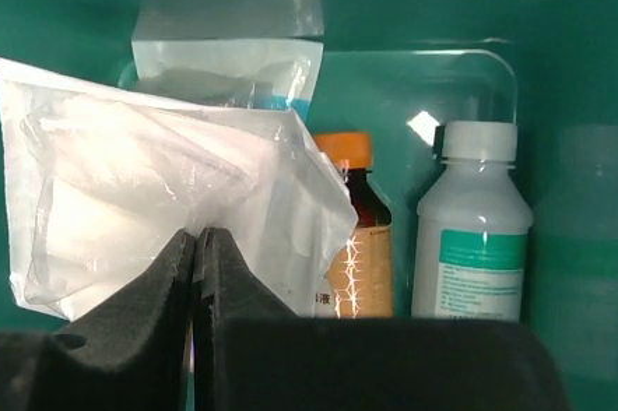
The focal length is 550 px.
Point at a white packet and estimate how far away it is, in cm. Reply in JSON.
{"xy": [112, 169], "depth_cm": 15.8}
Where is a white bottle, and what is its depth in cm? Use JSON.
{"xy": [476, 218], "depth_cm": 21.7}
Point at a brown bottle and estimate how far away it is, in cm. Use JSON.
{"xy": [358, 276], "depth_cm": 23.1}
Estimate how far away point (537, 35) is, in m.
0.205
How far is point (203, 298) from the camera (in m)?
0.093
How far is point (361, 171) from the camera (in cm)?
24.0
